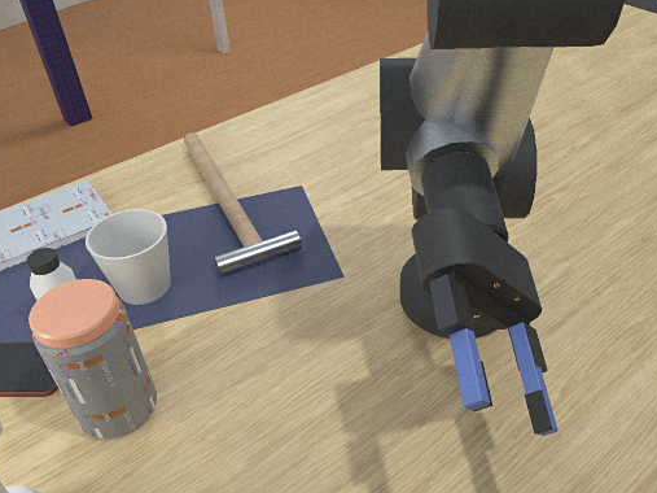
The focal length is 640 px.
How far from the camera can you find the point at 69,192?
956 mm

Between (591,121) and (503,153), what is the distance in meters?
0.599

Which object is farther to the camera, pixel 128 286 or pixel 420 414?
pixel 128 286

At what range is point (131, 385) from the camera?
616 millimetres

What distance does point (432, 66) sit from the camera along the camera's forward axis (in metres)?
0.489

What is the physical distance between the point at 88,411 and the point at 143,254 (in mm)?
188

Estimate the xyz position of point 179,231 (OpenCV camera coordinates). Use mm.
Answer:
(-205, -21, 891)

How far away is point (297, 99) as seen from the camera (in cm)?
116.7

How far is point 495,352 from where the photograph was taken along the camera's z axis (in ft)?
2.287

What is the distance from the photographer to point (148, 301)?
0.786m

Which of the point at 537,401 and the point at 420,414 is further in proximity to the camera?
the point at 420,414

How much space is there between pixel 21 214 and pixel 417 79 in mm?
652

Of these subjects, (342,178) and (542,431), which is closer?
(542,431)

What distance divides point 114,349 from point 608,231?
0.635m

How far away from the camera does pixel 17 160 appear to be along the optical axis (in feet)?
7.355

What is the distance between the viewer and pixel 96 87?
2.637 meters

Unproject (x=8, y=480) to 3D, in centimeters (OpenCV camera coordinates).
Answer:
(-30.2, 22.1, 61.9)
